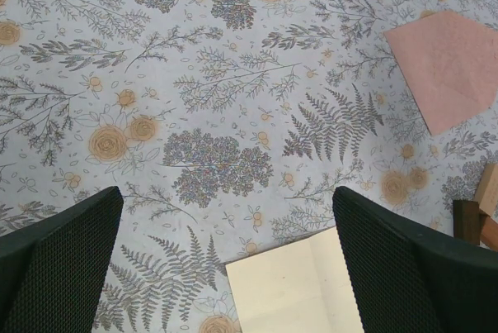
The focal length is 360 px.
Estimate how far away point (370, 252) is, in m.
0.111
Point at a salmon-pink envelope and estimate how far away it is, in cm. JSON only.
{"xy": [449, 50], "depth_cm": 53.4}
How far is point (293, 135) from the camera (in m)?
0.445
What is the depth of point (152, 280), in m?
0.376
